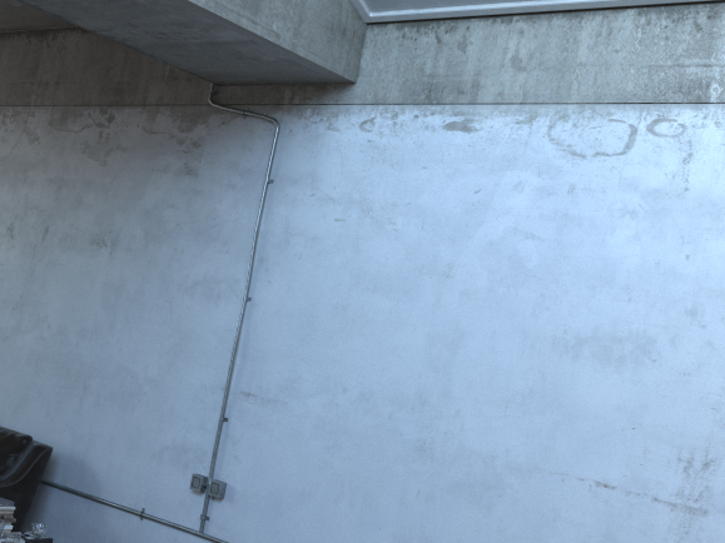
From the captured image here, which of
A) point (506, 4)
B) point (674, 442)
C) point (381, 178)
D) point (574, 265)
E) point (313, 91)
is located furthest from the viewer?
point (313, 91)

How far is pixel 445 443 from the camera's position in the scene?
18.0ft

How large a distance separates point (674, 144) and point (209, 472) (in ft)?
10.2

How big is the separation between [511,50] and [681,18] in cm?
87

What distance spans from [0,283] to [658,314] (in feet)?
15.9

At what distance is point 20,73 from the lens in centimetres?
818

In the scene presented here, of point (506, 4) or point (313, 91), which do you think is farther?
point (313, 91)

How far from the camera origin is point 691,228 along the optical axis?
16.2ft

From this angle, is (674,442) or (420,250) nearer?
(674,442)

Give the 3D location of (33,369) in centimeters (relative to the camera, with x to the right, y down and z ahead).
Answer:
(-224, 67, 748)

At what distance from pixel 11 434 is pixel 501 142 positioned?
12.1ft

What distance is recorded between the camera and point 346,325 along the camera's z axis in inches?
235

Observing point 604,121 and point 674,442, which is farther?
point 604,121

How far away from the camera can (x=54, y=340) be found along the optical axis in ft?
24.3

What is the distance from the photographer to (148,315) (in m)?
6.89

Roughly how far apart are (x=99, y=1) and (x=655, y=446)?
11.0 ft

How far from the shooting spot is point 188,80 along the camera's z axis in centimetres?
704

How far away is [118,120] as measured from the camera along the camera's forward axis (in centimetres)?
739

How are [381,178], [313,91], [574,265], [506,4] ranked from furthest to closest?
[313,91] > [381,178] > [506,4] > [574,265]

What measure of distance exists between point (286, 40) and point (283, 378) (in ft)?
6.06

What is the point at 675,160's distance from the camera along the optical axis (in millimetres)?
5026

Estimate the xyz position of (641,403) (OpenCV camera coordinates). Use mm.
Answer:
(1205, 569, 4940)

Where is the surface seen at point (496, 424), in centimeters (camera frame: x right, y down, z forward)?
(63, 72, 534)
